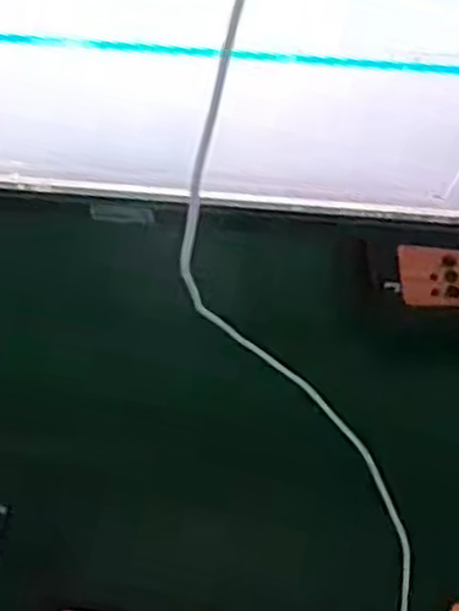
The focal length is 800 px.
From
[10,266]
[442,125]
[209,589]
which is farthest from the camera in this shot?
[10,266]

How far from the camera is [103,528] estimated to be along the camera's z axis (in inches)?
29.08

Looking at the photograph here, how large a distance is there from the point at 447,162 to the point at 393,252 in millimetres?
486

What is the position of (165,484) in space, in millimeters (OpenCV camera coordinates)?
(-60, 167, 749)

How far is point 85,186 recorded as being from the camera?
1.627ft

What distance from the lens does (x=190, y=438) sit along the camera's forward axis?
75.8 centimetres

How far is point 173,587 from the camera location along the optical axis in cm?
71.5

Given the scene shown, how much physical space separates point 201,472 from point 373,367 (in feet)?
0.933

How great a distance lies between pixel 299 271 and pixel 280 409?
225 millimetres

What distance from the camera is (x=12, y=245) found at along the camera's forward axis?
0.901m

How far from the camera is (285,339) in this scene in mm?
929

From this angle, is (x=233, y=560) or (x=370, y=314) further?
(x=370, y=314)

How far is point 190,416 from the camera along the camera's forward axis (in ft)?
2.509

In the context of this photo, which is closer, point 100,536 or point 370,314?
point 100,536

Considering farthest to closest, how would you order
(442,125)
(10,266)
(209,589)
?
1. (10,266)
2. (209,589)
3. (442,125)

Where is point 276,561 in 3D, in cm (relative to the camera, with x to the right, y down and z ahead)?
(4.1, 22.9, 71.7)

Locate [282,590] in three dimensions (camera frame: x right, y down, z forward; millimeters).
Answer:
(46, 252, 709)

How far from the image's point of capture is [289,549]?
0.720 m

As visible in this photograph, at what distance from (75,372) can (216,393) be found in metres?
0.146

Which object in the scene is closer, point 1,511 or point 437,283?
point 1,511

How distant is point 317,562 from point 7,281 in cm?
44.5

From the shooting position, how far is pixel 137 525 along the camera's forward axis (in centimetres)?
73.6

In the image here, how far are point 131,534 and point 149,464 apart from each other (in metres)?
0.066
